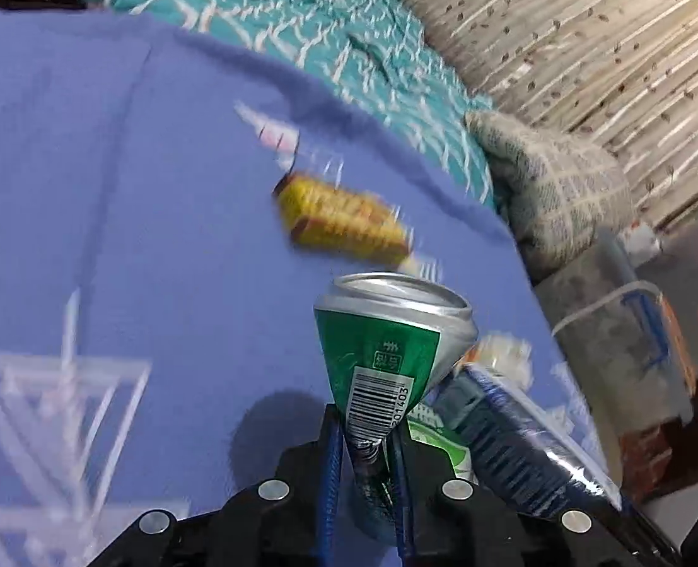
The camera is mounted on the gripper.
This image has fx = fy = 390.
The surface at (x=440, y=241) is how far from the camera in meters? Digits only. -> 0.489
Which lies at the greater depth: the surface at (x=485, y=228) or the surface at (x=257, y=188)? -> surface at (x=485, y=228)
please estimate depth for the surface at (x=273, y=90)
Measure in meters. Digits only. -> 0.417
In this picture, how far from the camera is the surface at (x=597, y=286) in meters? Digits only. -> 0.705
